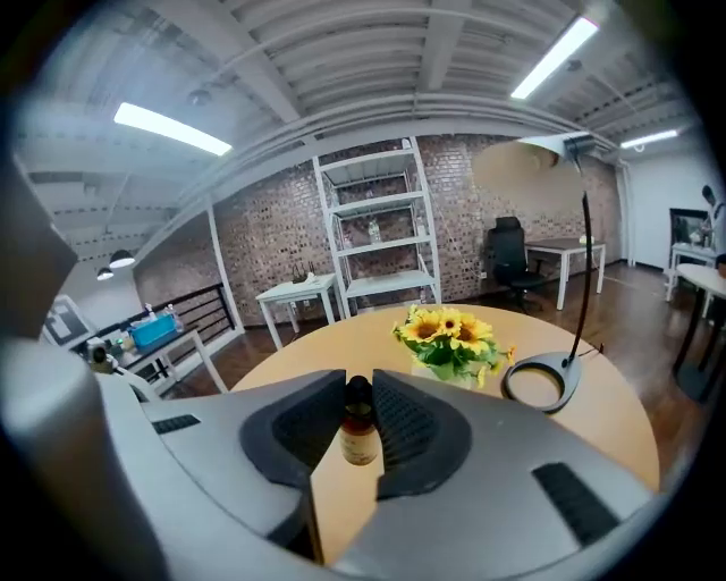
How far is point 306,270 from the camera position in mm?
2430

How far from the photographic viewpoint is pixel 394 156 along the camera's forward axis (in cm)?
136.9

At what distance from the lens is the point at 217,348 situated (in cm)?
225.4

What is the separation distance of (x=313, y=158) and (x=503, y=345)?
194.3cm

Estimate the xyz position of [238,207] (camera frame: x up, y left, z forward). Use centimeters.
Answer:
(126.4, 197.6, 233.3)

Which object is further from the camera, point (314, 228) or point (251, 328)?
point (251, 328)

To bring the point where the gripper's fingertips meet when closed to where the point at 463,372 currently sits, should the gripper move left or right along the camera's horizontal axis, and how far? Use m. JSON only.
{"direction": "right", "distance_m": 0.178}

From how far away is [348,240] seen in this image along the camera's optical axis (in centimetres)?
183.0

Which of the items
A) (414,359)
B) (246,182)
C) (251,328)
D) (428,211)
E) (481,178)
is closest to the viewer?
(414,359)

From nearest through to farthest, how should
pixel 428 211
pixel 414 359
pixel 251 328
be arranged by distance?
pixel 414 359, pixel 428 211, pixel 251 328

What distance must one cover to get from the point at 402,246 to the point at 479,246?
1085 millimetres

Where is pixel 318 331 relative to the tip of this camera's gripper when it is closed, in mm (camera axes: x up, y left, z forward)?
(-151, 167, 594)

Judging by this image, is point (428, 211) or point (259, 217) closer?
point (428, 211)

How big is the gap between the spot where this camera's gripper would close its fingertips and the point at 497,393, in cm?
35.8

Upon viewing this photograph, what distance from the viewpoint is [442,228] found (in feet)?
6.715

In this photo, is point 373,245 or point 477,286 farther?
point 477,286

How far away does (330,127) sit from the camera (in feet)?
5.376

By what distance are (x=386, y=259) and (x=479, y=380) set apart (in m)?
2.090

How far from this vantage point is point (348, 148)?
1950mm

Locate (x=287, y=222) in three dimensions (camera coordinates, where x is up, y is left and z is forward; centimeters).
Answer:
(88.5, 103.7, 230.1)

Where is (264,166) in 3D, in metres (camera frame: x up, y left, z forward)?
(1.799, 1.438, 2.113)

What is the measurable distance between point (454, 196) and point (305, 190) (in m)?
2.014

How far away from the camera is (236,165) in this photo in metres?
1.776

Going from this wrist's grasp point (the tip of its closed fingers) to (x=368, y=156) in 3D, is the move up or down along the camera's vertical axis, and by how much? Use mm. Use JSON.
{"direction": "up", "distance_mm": 1246}

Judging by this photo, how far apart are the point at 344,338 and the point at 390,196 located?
1357 mm

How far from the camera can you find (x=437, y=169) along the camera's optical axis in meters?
1.877

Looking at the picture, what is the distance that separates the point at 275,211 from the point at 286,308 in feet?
4.985
